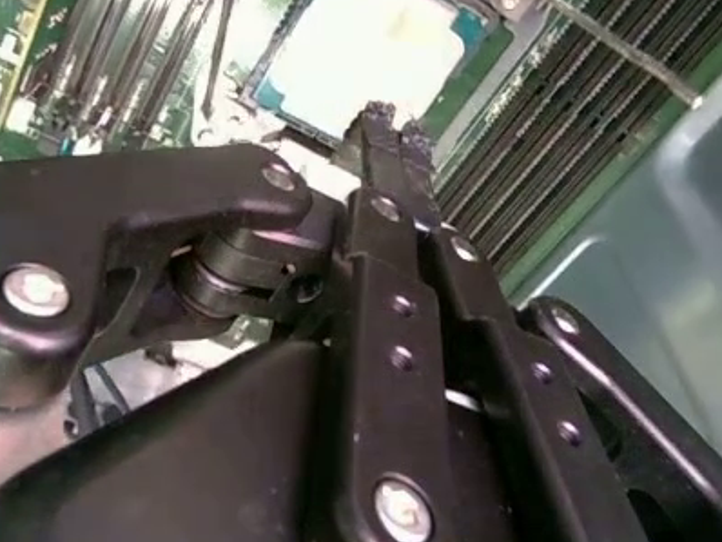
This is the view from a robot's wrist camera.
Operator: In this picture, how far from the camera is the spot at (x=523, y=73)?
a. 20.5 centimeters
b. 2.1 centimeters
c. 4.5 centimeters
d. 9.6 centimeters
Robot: a
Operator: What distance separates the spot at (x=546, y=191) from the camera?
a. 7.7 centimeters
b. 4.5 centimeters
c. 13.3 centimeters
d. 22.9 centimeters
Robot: d
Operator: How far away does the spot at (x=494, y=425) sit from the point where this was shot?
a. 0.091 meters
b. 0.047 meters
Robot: a
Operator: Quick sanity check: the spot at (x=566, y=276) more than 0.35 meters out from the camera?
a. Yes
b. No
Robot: b
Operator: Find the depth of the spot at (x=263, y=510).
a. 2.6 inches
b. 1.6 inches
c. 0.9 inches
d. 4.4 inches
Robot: a
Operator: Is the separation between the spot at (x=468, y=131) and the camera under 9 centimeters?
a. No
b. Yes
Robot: a
